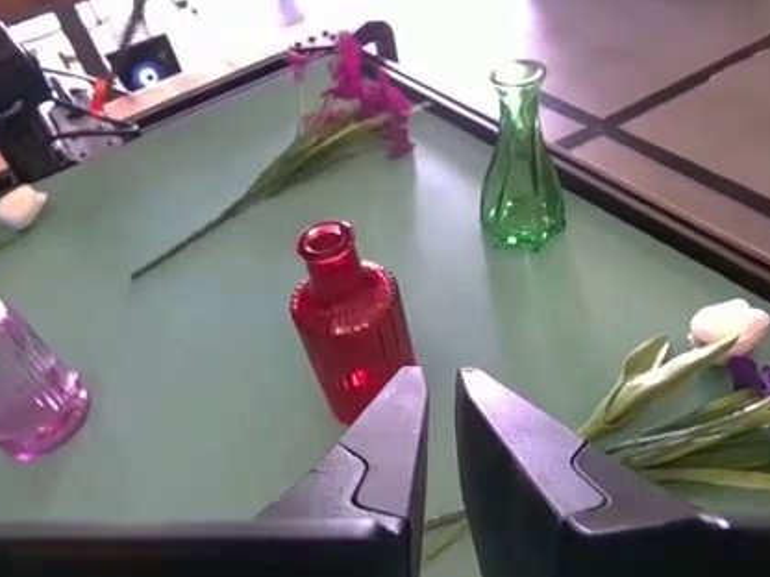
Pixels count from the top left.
| the green vase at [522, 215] lateral offset from the fingertips | 0.083 metres right |
| fingertip plane to the green vase | 0.342 metres |
